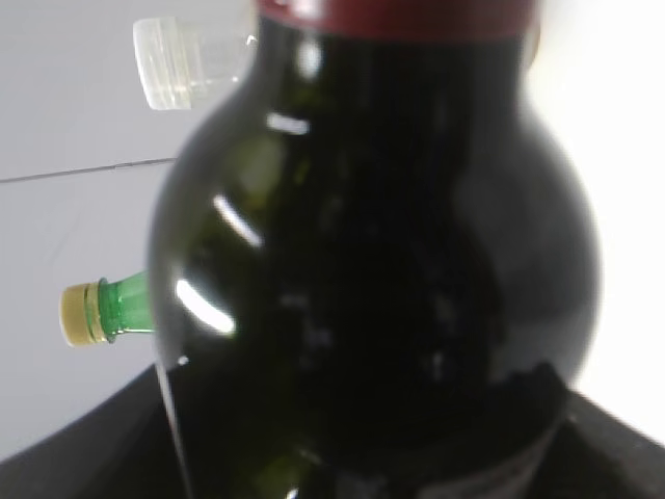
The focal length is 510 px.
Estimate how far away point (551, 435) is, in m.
0.08
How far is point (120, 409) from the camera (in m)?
0.08
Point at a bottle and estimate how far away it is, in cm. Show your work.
Position in the image: (102, 311)
Edges: (99, 280), (109, 343)
Span in the image = sqrt((109 - 99)^2 + (343 - 280)^2) = 64 px
True span ≈ 3.2 cm
Distance = focal length * true span / span in the image = 510 * 3.2 / 64 = 25.5 cm
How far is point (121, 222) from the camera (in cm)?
44.8
